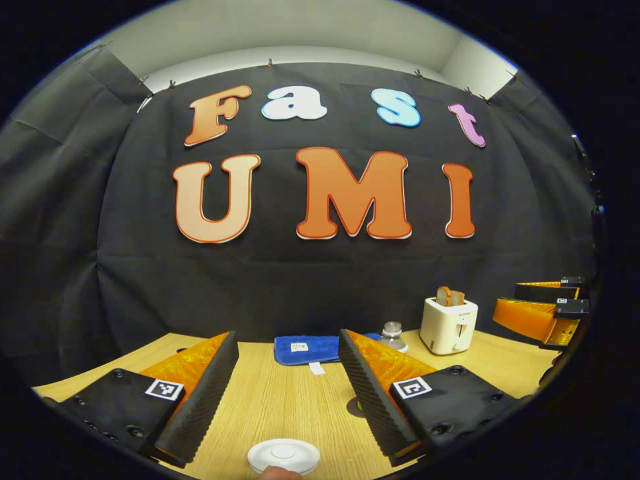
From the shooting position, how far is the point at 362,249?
0.662 metres

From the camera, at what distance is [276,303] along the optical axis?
2.114ft

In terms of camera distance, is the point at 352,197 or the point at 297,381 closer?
the point at 297,381

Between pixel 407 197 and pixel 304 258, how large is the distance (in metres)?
0.412

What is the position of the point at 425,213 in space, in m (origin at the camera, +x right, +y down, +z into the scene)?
(0.362, -0.104, 0.665)

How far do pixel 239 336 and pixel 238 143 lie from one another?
0.766 metres

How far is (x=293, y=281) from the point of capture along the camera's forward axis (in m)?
0.648

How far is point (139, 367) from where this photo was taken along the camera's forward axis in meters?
0.315

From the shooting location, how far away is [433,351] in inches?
19.75

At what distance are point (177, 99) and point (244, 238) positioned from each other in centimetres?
82.5

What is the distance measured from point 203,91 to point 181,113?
16.6 centimetres

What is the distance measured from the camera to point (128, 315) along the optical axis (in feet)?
1.658

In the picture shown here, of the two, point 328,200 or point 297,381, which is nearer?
point 297,381

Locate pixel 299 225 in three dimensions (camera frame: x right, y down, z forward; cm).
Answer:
(-6.0, -4.9, 63.3)

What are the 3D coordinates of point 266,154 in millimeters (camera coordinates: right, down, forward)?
(-165, -319, 628)

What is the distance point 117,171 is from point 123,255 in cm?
37.6

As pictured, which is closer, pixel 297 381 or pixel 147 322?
pixel 297 381

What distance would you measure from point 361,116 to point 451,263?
2.227 ft

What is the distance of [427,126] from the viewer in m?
0.683

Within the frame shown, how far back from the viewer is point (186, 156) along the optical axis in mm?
610

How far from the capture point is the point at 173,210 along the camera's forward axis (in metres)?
0.596
